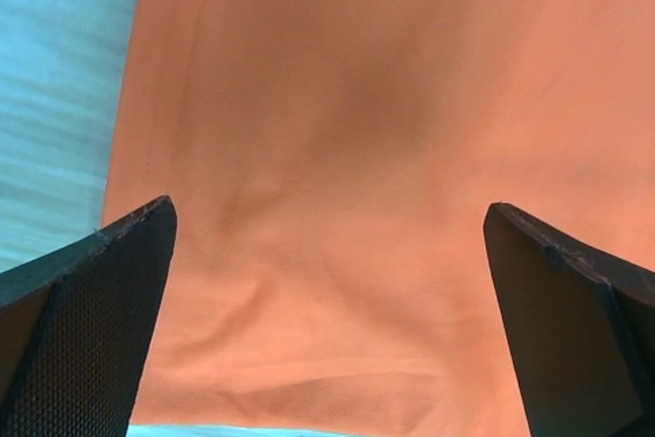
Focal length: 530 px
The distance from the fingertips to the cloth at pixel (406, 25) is 2.5 in.
